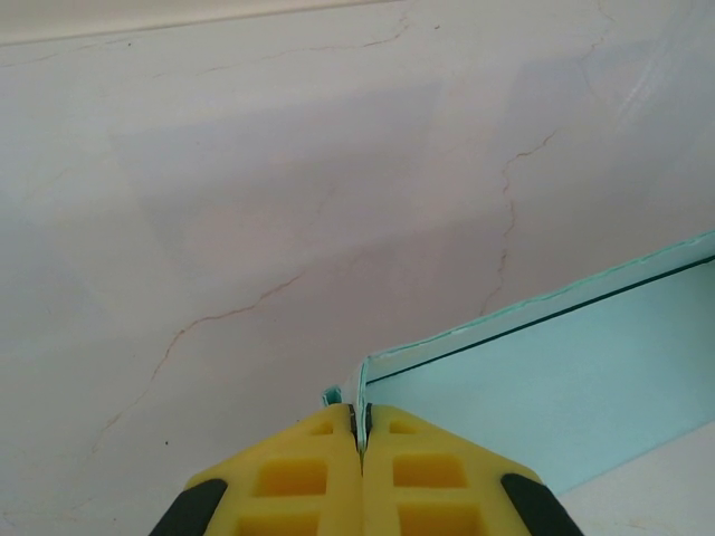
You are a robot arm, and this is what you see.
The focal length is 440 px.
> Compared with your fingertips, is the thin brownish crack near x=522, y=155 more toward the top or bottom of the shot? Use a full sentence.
The thin brownish crack near x=522, y=155 is nearer the top of the shot than the fingertips.
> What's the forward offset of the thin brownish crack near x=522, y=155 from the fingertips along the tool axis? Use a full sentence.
The forward distance from the fingertips along the gripper's pointing direction to the thin brownish crack near x=522, y=155 is 25.3 centimeters.
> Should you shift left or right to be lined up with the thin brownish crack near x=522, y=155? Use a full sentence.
Horizontally, the thin brownish crack near x=522, y=155 is offset from the gripper to the right.
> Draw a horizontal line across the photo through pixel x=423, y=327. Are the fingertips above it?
No.
